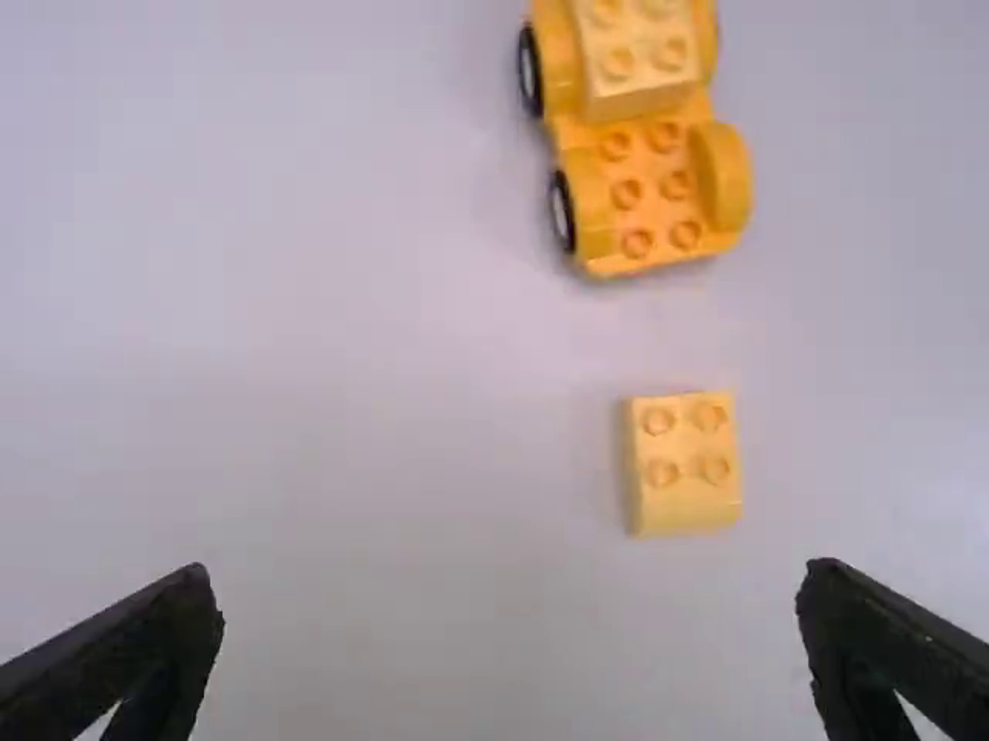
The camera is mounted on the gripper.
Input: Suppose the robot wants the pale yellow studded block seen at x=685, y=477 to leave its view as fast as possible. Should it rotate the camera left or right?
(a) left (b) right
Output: (a) left
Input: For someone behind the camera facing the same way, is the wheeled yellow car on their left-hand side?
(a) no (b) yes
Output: (a) no
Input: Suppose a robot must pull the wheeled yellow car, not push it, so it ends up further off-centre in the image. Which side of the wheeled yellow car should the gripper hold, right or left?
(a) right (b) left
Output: (a) right
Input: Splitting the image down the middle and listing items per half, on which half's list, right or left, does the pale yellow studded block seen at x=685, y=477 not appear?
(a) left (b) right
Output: (a) left
